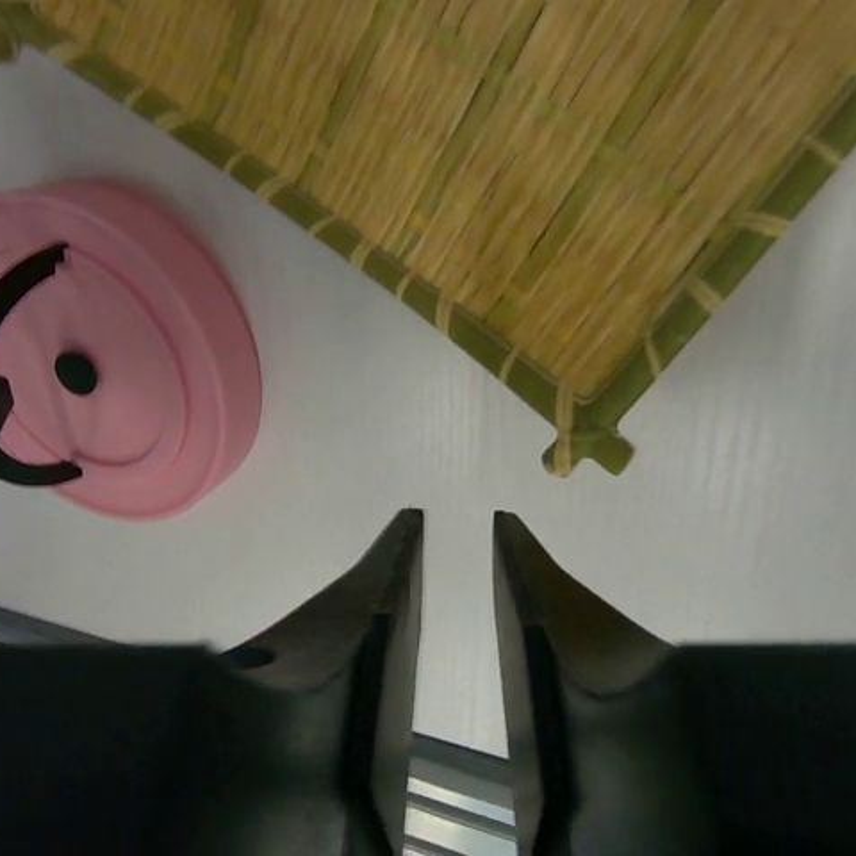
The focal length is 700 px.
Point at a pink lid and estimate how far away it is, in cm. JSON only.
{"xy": [159, 419], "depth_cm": 24.1}
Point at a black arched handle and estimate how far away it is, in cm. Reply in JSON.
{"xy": [36, 268], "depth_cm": 21.9}
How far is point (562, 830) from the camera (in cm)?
6.4
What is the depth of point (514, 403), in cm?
21.2
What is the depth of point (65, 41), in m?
0.192
